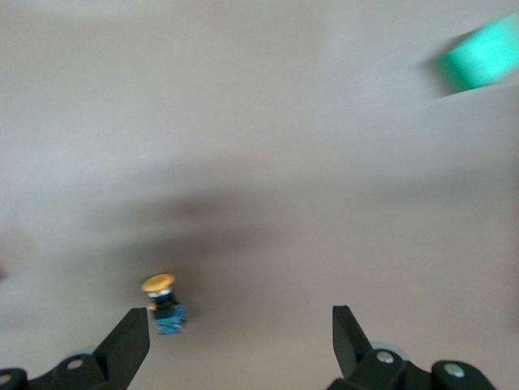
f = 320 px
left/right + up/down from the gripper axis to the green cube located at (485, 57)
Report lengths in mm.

The gripper should go 243 millimetres to the right and 183 millimetres up.

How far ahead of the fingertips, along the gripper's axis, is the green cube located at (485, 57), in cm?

Something like 17.7 centimetres.

